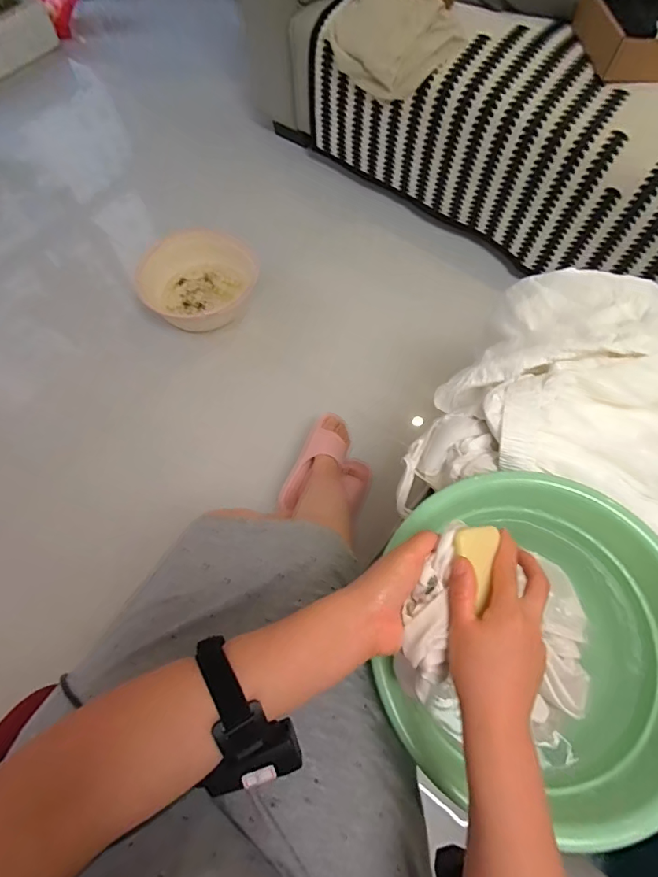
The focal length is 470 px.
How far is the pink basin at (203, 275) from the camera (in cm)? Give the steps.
Endpoints: (134, 280), (256, 280)
Actual size ≈ 35.9 cm
Size in pixels = 256 − 134 = 122 px
Depth = focal length × actual size / size in pixels = 470 × 35.9 / 122 = 138.3 cm
